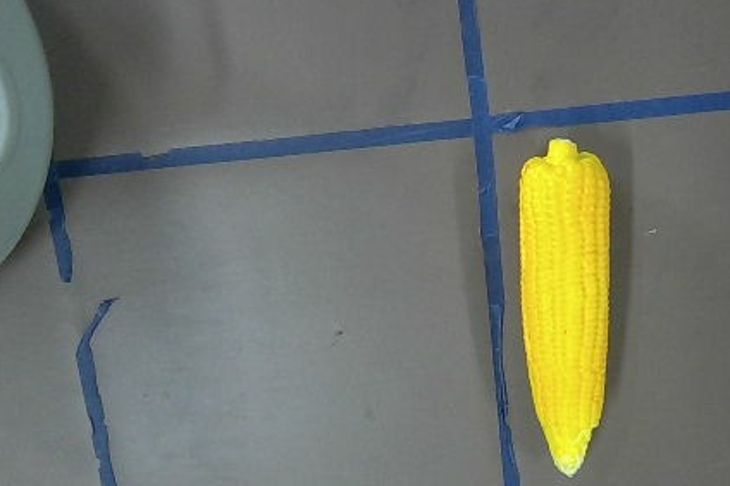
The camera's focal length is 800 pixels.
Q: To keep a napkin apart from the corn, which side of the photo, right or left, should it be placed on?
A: Left
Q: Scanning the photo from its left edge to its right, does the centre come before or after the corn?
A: Before
